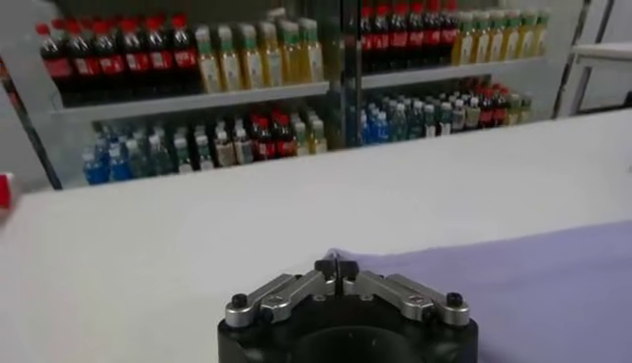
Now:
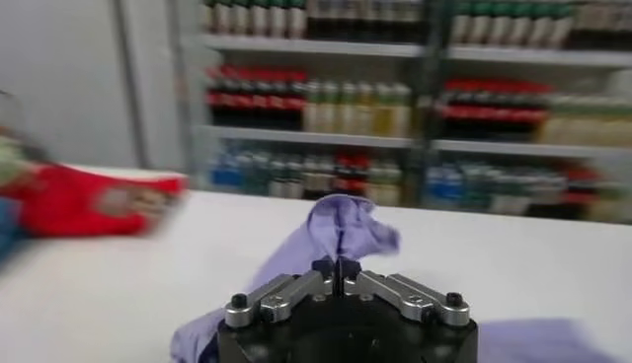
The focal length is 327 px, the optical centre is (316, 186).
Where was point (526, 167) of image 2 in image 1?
[444, 94]
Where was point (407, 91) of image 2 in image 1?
[314, 26]
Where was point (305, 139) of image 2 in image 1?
[205, 104]
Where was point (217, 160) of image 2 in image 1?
[92, 153]
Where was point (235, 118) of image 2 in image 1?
[103, 93]
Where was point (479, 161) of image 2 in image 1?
[402, 94]
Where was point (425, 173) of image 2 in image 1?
[356, 117]
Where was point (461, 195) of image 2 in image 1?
[392, 135]
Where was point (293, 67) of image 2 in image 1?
[167, 16]
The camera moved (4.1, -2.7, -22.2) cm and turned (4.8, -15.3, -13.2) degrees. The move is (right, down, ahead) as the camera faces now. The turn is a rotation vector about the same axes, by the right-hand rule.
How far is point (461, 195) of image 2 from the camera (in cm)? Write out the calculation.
Same point in image 1: (392, 135)
Lens distortion: small
With the camera's turn undone = (392, 135) rotated by (-4.8, 15.3, 13.2) degrees = (499, 190)
Disparity in x = 499 - 461 = 38 px
Pixels from centre = 499 - 316 = 183 px
Depth = (focal length * move right - pixels from centre * move ahead) / disparity = (327 * 4.1 - 183 * (-22.2)) / 38 = (1340.7 - (-4062.6)) / 38 = 5403.3 / 38 = 142.2 cm
